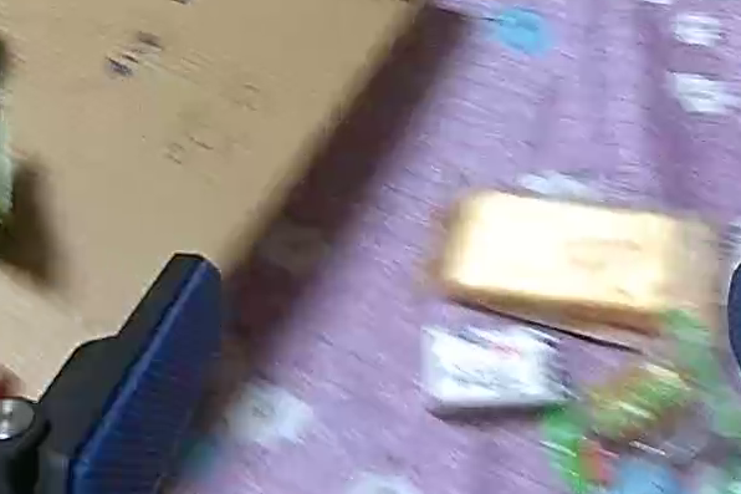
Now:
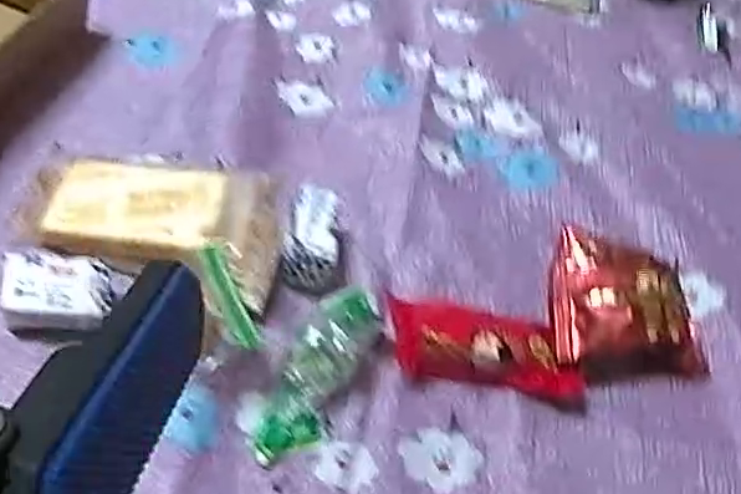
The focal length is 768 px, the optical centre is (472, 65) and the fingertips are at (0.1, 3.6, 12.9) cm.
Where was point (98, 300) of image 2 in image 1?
[554, 383]
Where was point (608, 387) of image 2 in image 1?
out of view
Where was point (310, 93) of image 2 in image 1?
[703, 88]
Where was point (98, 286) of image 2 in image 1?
[553, 366]
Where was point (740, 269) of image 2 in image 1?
out of view
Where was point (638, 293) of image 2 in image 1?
out of view
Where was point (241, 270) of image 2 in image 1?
[708, 336]
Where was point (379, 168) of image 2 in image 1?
out of view
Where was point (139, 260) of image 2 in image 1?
[591, 322]
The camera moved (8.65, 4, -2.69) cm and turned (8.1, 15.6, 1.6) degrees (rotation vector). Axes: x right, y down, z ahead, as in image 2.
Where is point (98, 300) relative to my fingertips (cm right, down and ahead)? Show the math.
Match in image 1: (554, 383)
Lens distortion: too large to triangulate
Depth by eye ≈ 20.5 cm
Right of the camera ≈ -11.3 cm
Down from the camera ≈ 7.1 cm
Offset = (right, down, depth) − fingertips = (-11.3, 7.1, 20.5) − (0.1, 3.6, 12.9) = (-11.4, 3.5, 7.6) cm
Would closing now pinch that exact spot? no
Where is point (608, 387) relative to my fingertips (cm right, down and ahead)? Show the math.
Match in image 1: out of view, so can't triangulate
Depth by eye ≈ 24.8 cm
Right of the camera ≈ 4.7 cm
Down from the camera ≈ 11.2 cm
Offset = (right, down, depth) − fingertips = (4.7, 11.2, 24.8) − (0.1, 3.6, 12.9) = (4.6, 7.6, 11.9) cm
Would closing now pinch that exact spot? no
